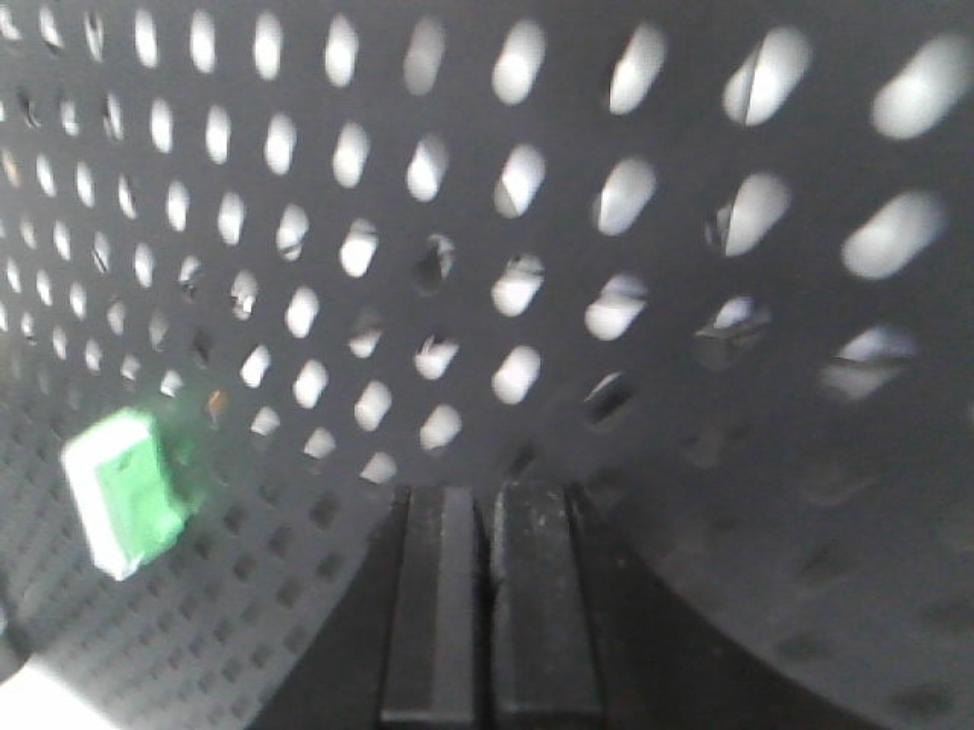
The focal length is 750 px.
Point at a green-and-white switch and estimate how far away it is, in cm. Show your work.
Pixel: (130, 490)
Edges: (95, 423), (153, 559)
Apparent span = √((153 - 95)² + (559 - 423)²) = 148 px
Real span ≈ 3.8 cm
Distance from the camera = focal length · real span / apparent span = 750 · 3.8 / 148 = 19.3 cm
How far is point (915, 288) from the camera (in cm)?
9.8
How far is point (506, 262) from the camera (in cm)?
12.2
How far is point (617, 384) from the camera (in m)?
0.122
